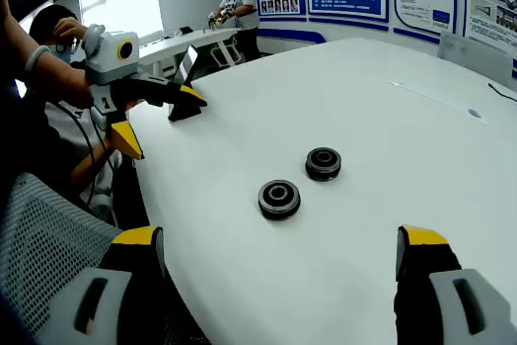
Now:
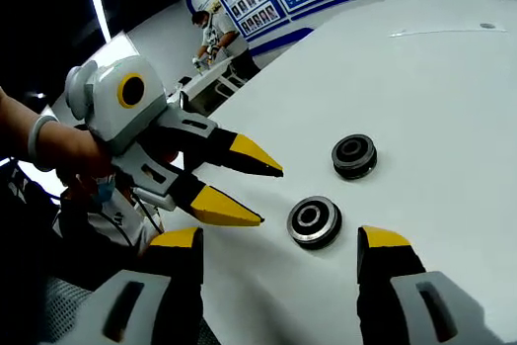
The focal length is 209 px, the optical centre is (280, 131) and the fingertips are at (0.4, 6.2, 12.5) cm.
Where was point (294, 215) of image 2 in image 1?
[267, 188]
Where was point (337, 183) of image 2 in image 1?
[303, 178]
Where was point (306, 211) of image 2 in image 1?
[277, 188]
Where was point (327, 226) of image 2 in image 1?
[289, 205]
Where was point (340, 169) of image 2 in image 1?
[310, 168]
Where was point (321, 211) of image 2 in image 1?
[288, 192]
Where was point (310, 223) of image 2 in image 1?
[277, 198]
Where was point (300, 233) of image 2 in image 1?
[267, 202]
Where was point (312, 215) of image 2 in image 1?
[280, 193]
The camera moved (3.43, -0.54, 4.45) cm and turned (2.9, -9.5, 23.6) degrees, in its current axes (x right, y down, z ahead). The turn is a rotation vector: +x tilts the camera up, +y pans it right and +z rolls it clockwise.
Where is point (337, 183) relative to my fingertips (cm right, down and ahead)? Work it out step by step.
Same point in image 1: (303, 178)
Lens distortion: too large to triangulate
Depth ≈ 18.6 cm
Right of the camera ≈ 5.4 cm
Down from the camera ≈ 4.8 cm
Offset = (right, down, depth) - fingertips = (5.4, 4.8, 18.6) - (0.4, 6.2, 12.5) = (5.0, -1.4, 6.1) cm
Between the fingers? no
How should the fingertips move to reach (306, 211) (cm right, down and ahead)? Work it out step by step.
Same point in image 1: (277, 188)
Lens distortion: small
Corrected for the turn = (277, 188) rotated by (-2.9, 9.5, -23.6) degrees = (337, 190)
Shift in x = 337 - 306 = 31 px
Pixels from centre = 337 - 280 = 57 px
Depth = (focal length * move right - pixels from centre * move ahead) / shift = (209 * 3.43 - 57 * 4.45) / 31 = (716.87 - 253.65) / 31 = 463.22 / 31 = 14.9 cm
Right of the camera ≈ 2.0 cm
Down from the camera ≈ 6.0 cm
Offset = (right, down, depth) - fingertips = (2.0, 6.0, 14.9) - (0.4, 6.2, 12.5) = (1.6, -0.2, 2.4) cm
Between the fingers? no
